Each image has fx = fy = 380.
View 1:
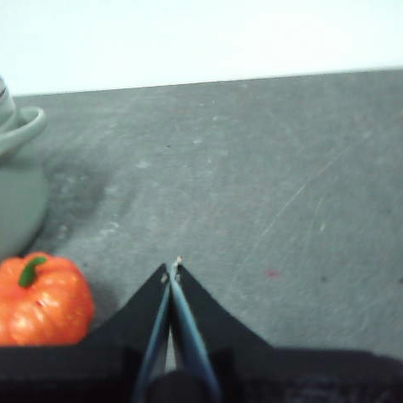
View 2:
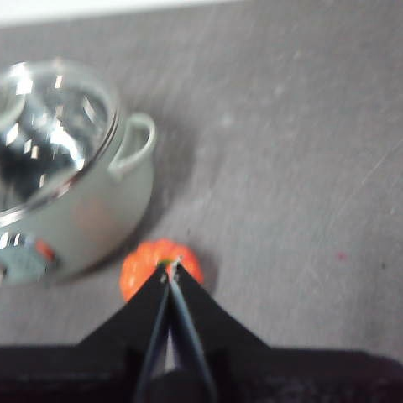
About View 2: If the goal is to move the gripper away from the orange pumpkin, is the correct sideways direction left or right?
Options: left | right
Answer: right
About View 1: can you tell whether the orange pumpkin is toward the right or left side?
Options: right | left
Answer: left
